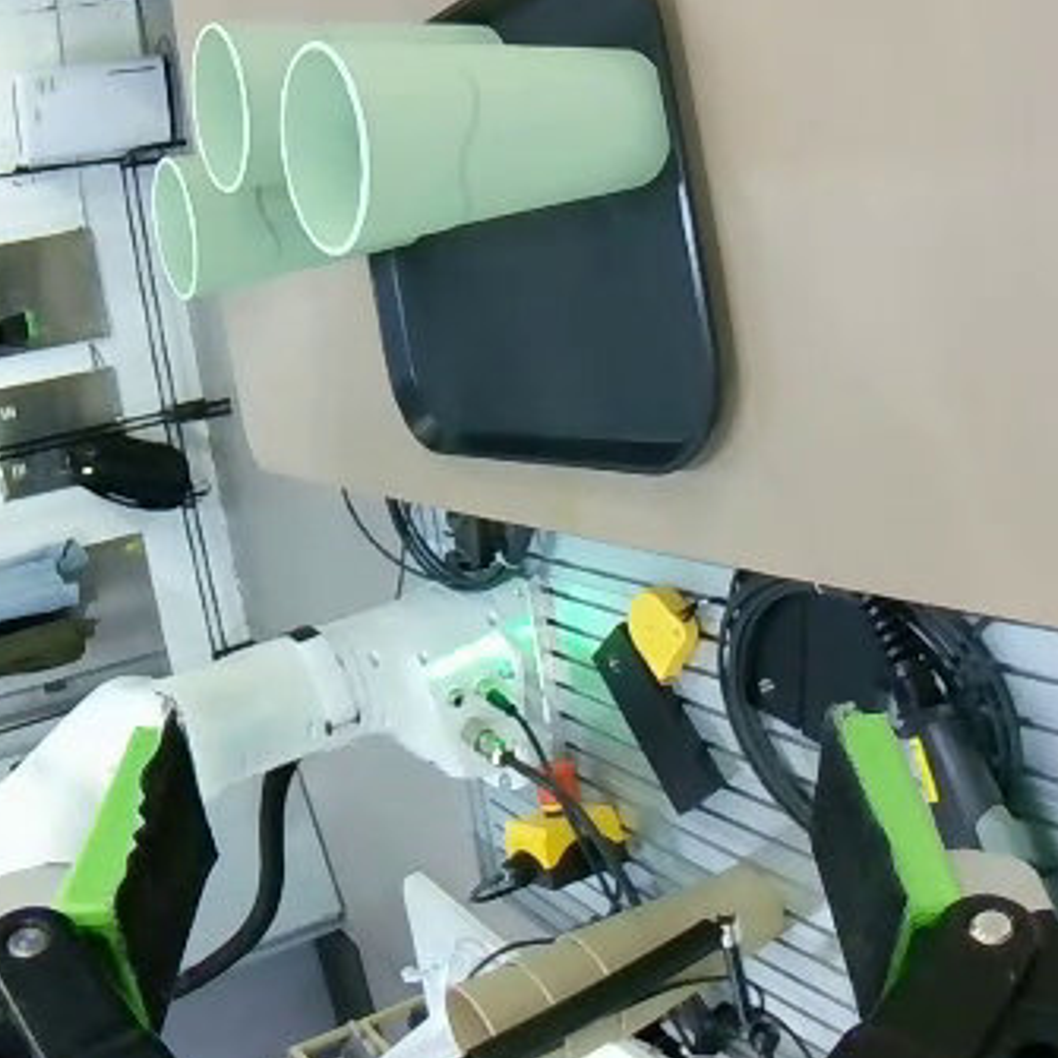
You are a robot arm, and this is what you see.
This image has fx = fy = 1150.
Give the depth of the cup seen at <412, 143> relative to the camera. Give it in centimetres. 42.7 cm.
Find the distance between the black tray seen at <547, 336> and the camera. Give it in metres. 0.625 m.
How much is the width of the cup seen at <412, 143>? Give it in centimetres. 7.1 cm.
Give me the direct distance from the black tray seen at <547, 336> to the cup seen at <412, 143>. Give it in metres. 0.215 m.
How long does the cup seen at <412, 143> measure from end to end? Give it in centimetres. 17.1 cm.
